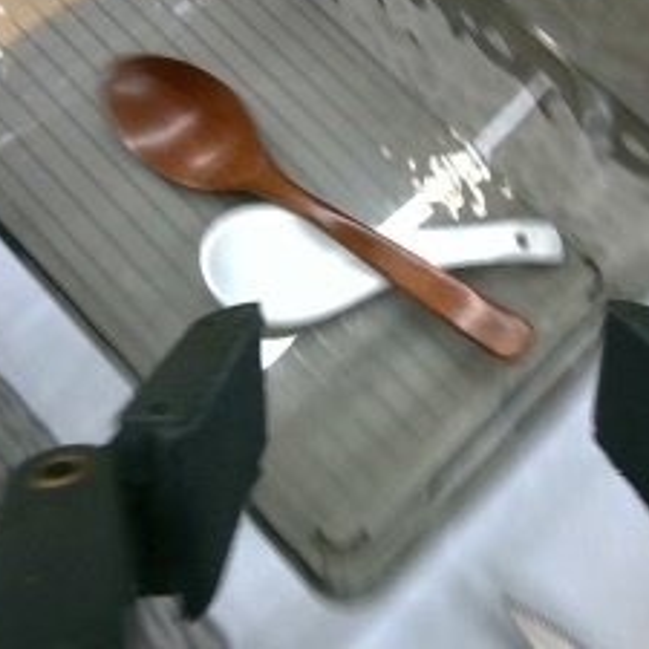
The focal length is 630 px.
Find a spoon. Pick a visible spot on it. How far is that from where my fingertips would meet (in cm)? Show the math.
Where the fingertips would meet: at (436, 345), depth ≈ 11.4 cm
Spoon: at (183, 119), depth ≈ 24.5 cm
Forward = object depth - fingertip depth = 24.5 - 11.4 = 13.1 cm
Right of the fingertips ≈ -8.8 cm
Down from the fingertips ≈ -8.0 cm
Total distance = √(forward² + right² + down²) = √(13.1² + (-8.8)² + (-8.0)²) = 17.7 cm
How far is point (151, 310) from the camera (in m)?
0.230
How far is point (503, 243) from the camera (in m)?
0.238
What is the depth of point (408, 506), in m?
0.221
